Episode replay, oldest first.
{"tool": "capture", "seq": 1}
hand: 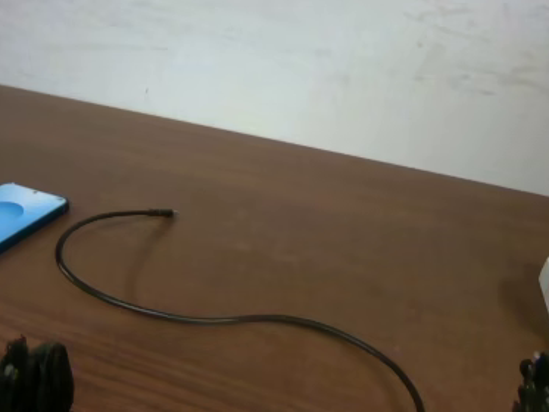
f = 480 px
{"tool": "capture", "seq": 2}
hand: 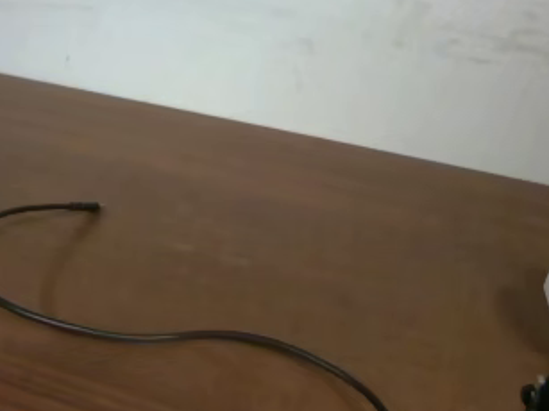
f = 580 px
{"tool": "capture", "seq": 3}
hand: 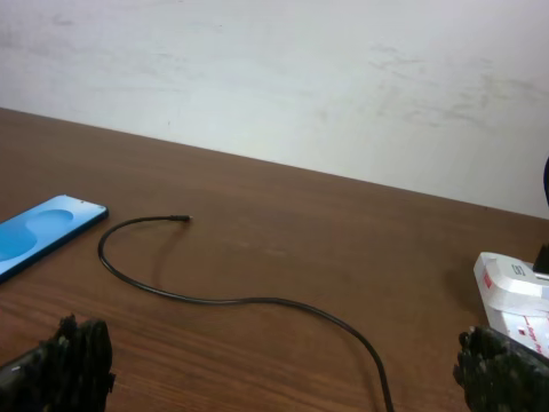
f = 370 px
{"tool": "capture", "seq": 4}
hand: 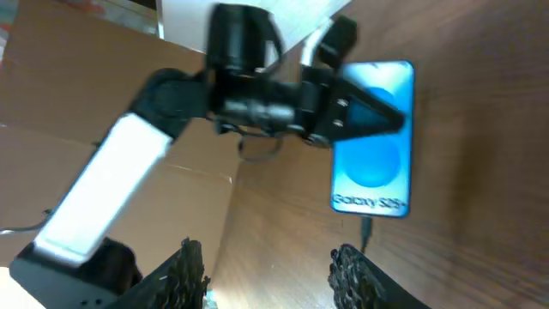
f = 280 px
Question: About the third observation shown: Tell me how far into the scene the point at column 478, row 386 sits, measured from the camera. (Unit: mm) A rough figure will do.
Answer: 87

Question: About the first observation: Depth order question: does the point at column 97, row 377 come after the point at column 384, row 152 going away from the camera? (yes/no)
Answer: no

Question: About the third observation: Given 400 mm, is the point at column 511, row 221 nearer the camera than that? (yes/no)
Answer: no

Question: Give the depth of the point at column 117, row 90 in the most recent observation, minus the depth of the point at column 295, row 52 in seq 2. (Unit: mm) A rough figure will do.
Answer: 266

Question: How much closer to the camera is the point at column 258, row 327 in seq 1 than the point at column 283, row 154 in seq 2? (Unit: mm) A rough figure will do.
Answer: 240

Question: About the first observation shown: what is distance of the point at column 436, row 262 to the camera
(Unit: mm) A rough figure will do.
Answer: 434

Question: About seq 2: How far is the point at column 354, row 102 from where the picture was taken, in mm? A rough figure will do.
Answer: 609

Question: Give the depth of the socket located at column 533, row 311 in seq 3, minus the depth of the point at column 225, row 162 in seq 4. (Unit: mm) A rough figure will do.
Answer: -694

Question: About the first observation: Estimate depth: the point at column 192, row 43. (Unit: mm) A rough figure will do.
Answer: 615

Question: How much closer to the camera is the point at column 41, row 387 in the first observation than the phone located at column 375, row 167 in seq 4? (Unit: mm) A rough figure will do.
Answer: 191

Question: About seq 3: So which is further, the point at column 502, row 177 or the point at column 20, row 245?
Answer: point at column 502, row 177

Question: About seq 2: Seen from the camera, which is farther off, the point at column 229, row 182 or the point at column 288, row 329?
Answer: point at column 229, row 182

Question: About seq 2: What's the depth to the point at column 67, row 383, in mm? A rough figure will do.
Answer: 306

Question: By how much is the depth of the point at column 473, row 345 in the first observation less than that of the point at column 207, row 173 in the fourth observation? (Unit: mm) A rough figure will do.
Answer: 652

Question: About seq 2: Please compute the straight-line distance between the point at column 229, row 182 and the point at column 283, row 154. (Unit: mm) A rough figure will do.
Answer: 86

